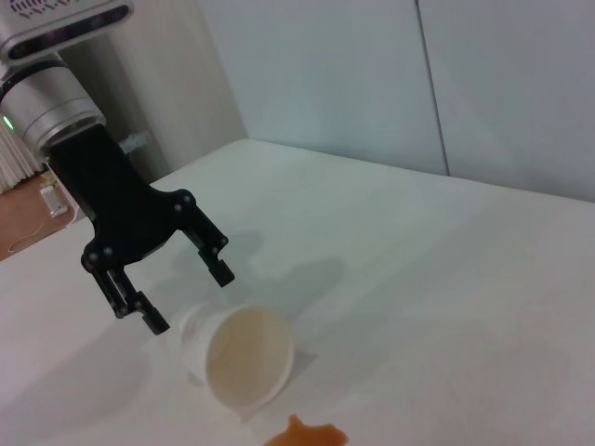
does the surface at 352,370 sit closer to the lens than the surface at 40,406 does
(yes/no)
Yes.
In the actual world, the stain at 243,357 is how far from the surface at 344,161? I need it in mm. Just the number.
386
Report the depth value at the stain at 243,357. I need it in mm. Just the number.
425
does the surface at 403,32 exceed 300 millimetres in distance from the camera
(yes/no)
Yes.
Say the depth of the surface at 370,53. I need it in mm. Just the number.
622
